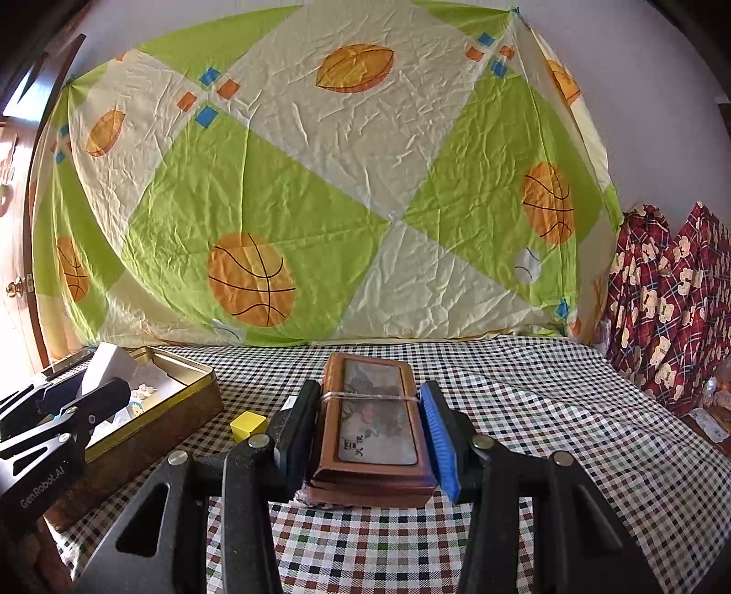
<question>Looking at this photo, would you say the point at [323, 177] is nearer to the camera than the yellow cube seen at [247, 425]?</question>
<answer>No</answer>
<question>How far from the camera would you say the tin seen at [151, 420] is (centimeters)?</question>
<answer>~19.5 cm</answer>
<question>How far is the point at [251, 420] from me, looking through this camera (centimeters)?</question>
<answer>~24.5 cm</answer>
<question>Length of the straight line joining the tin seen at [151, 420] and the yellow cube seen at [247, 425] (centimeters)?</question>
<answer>~10.1 cm</answer>
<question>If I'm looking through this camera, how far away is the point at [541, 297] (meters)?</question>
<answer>~0.462 m</answer>
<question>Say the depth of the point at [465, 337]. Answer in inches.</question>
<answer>~18.9 in</answer>
